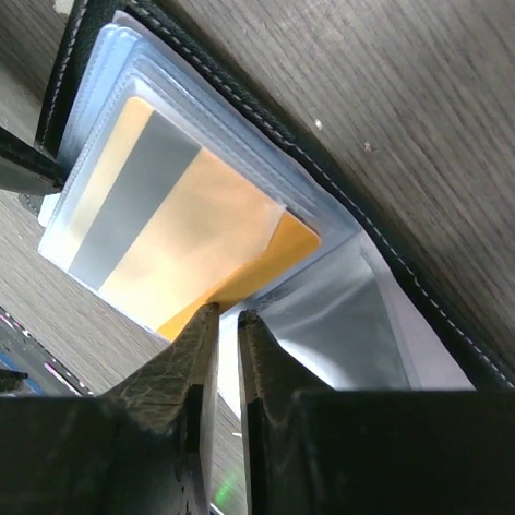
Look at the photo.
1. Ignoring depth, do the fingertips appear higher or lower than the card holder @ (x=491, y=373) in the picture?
higher
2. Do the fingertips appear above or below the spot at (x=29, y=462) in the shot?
above
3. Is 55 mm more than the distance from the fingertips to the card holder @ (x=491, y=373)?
no
